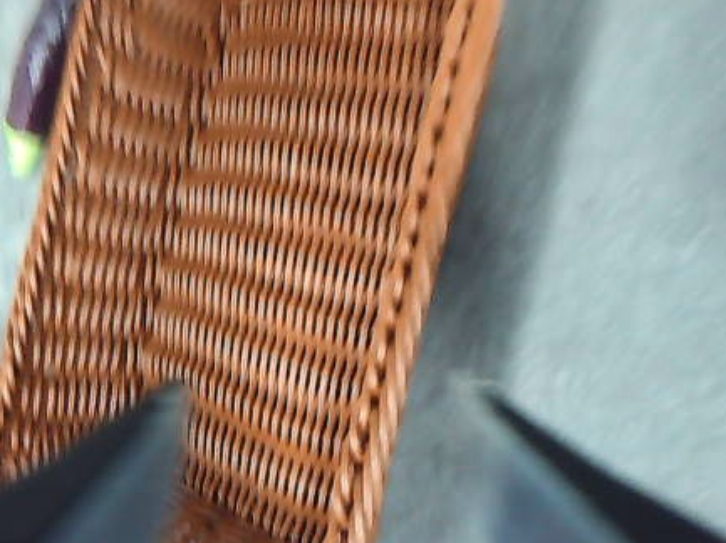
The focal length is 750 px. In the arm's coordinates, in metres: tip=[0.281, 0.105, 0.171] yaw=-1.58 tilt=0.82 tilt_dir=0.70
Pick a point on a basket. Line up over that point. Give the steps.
Basket: pixel (272, 235)
Where the gripper would land: (341, 430)
Gap right in the picture ≈ -0.123 m
Gap up in the picture ≈ 0.075 m
Picture right, in the arm's axes = (cos(yaw), sin(yaw)) = (cos(-1.58), sin(-1.58)) = (-0.009, -1.000)
Picture up, in the arm's axes = (-sin(yaw), cos(yaw)) = (1.000, -0.009)
Move = gap right × picture right + gap up × picture up = -0.123 × (-0.009, -1.000) + 0.075 × (1.000, -0.009) = (0.076, 0.122) m
Goal = tip + move = (0.281, 0.105) + (0.076, 0.122) = (0.357, 0.227) m
Distance to move = √(0.076² + 0.122²) = 0.144 m
Already lined up (within 0.02 m)? 0.144 ≥ 0.02, so no
